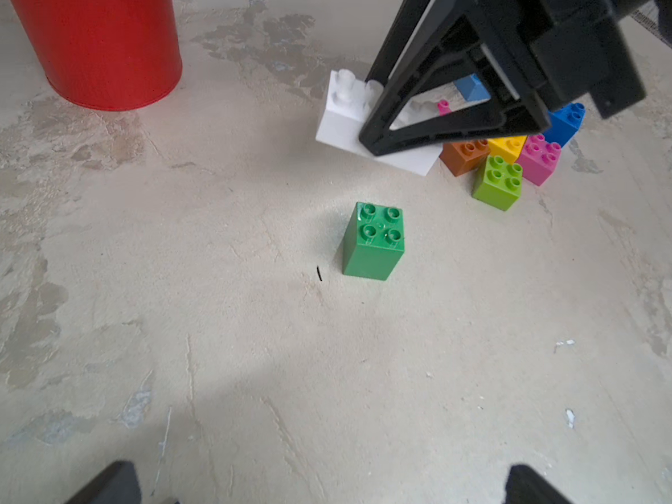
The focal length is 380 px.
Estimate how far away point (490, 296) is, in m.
0.281
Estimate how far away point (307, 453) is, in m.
0.211
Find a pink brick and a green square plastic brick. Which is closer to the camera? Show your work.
Pink brick: pixel (539, 158), depth: about 33.6 cm
Green square plastic brick: pixel (375, 227), depth: about 24.0 cm
Compare the depths: 24.0 < 33.6
Closer: green square plastic brick
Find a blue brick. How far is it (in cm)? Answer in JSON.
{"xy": [561, 132], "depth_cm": 34.5}
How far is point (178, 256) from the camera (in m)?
0.252
